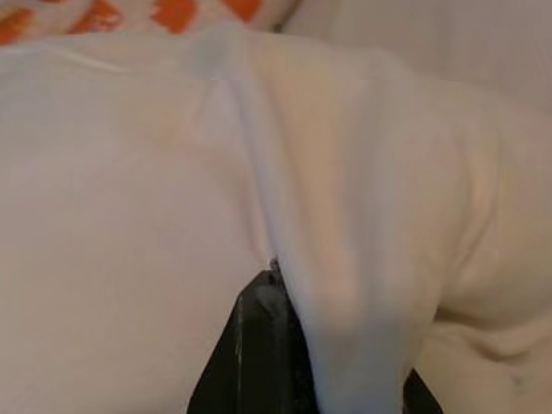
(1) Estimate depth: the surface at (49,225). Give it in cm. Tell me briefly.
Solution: The surface at (49,225) has a depth from the camera of 11.4 cm.
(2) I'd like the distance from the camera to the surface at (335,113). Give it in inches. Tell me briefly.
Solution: Looking through the camera, the surface at (335,113) is about 4.8 in away.
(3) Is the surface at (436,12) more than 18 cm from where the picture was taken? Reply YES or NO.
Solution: YES.
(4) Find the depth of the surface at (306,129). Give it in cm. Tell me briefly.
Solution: From the lens, the surface at (306,129) is about 11.7 cm away.
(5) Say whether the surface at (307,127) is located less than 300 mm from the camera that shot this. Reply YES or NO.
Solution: YES.
